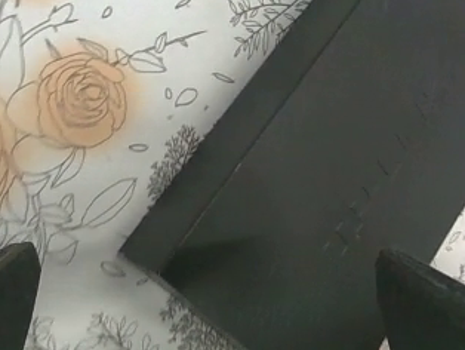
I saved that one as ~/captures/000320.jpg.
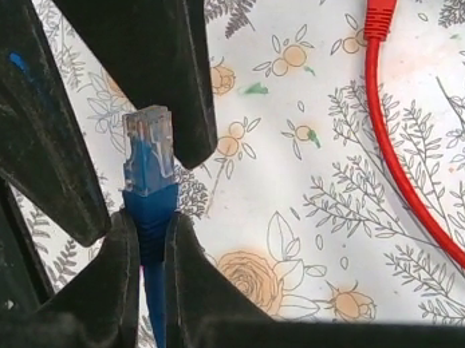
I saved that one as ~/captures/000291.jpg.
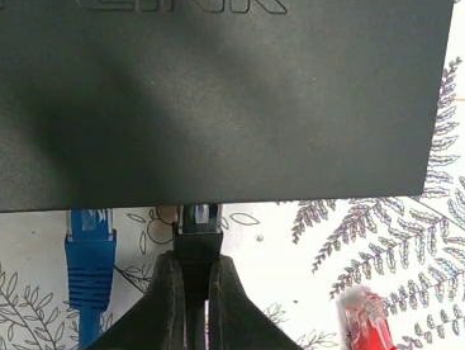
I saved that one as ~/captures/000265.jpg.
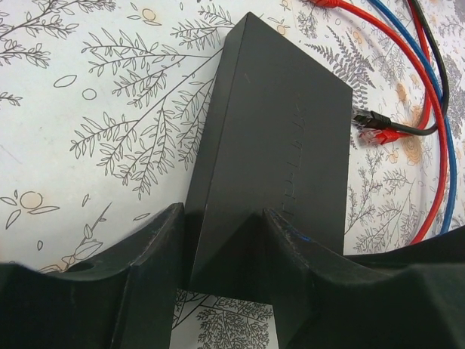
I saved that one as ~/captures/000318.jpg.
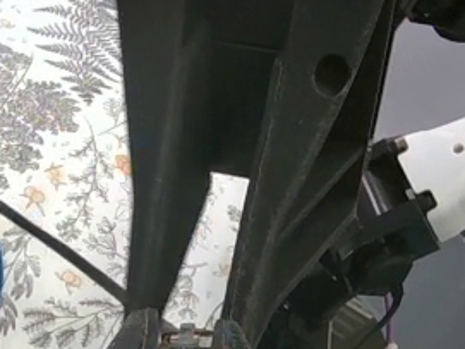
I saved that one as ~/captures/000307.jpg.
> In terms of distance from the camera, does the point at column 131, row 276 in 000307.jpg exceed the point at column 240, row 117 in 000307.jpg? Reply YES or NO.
NO
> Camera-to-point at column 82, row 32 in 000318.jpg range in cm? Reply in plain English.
I'd estimate 14.2 cm.
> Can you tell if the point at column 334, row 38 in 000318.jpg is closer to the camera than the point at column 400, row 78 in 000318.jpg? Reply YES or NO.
YES
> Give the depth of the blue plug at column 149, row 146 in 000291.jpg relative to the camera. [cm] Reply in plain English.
Maybe 13.0 cm.
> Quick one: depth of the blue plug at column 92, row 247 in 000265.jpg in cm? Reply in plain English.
Its depth is about 13.7 cm.
